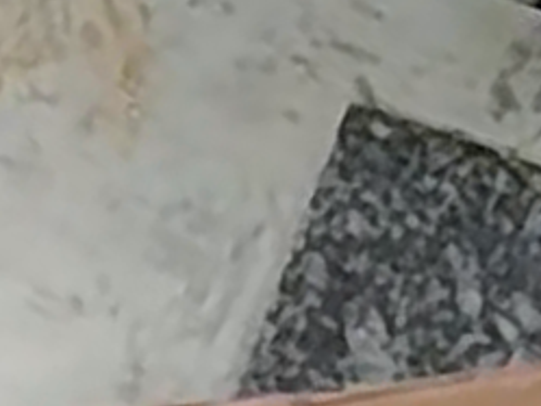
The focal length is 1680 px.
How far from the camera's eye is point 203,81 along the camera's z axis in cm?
69.4

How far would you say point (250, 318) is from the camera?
0.656 metres

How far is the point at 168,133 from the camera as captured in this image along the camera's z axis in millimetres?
685

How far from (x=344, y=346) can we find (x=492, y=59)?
0.149 metres

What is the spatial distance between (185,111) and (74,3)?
0.070m

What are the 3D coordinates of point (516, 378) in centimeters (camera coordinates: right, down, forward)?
(9.2, 6.6, 63.2)

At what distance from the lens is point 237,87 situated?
2.273 feet

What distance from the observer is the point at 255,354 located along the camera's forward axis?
63.5cm

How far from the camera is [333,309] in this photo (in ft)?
2.104

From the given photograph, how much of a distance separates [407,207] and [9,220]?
0.522 feet

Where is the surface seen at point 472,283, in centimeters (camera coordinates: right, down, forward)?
(7.8, 3.1, 64.8)

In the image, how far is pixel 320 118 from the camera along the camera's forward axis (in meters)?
0.688

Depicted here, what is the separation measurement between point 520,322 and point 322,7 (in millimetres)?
162

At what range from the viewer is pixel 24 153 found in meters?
0.681

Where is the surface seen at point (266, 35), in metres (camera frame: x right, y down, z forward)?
(-0.002, -0.070, 0.704)

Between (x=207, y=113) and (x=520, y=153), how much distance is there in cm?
12.8

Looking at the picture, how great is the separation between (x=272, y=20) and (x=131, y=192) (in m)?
0.098

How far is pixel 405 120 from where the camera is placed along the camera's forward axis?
0.676 meters
